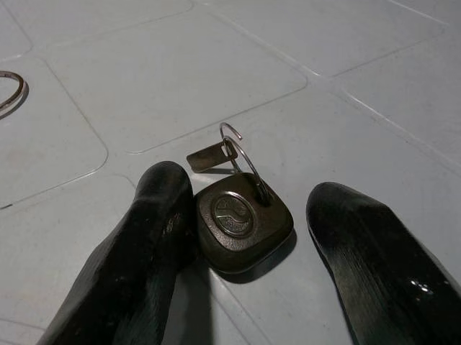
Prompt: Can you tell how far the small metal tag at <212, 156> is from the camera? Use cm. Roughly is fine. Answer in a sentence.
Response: The camera's distance to the small metal tag at <212, 156> comes out to 12 centimetres.

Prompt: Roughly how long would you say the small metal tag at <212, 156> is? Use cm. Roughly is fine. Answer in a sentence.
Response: Taking its longest dimension, the small metal tag at <212, 156> measures about 2 centimetres.

